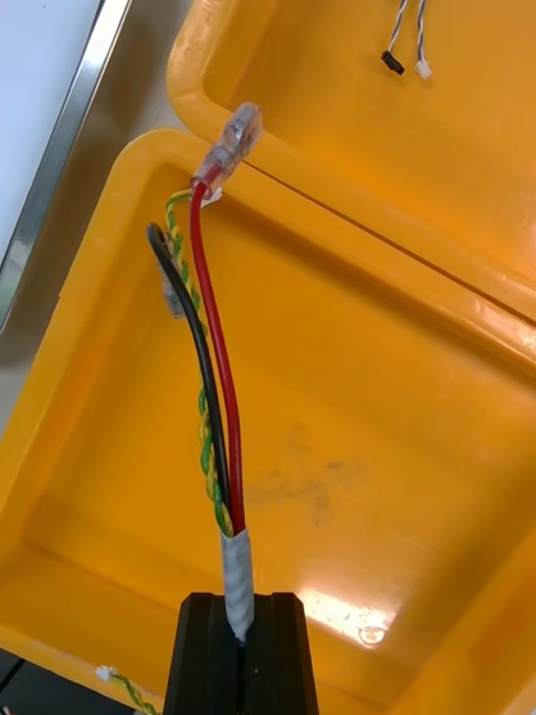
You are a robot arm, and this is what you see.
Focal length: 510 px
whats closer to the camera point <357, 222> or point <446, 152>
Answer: point <357, 222>
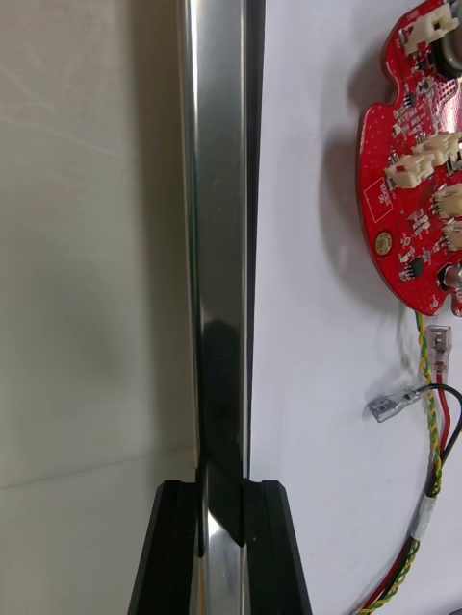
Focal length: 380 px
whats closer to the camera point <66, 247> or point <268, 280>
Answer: point <66, 247>
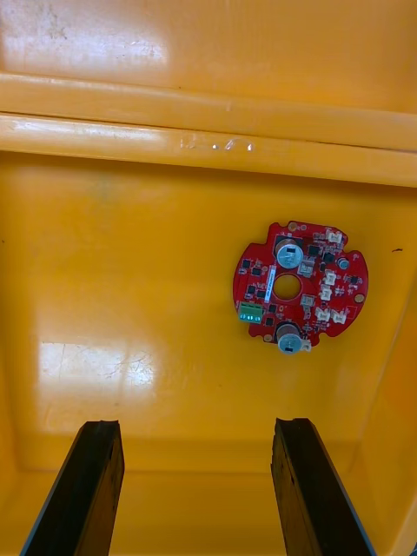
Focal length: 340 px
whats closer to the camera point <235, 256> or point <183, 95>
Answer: point <183, 95>
